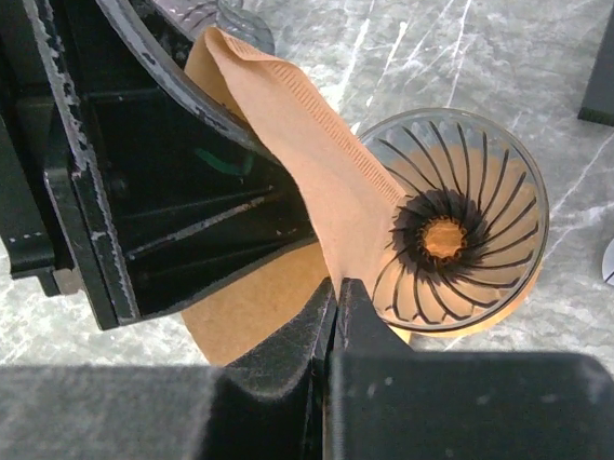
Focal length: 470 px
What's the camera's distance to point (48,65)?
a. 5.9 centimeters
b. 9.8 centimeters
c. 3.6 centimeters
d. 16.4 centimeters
b
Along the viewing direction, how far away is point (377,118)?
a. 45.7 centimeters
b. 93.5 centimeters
a
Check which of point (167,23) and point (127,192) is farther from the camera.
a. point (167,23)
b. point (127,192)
a
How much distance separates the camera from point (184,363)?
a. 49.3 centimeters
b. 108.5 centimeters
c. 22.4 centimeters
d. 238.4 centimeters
a
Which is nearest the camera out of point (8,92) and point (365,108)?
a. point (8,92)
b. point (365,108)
a
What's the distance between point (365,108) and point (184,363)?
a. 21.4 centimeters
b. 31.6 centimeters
b
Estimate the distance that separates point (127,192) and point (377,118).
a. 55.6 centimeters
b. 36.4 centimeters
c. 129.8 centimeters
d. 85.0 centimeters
b
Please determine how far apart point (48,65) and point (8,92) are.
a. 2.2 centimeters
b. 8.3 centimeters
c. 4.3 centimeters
a
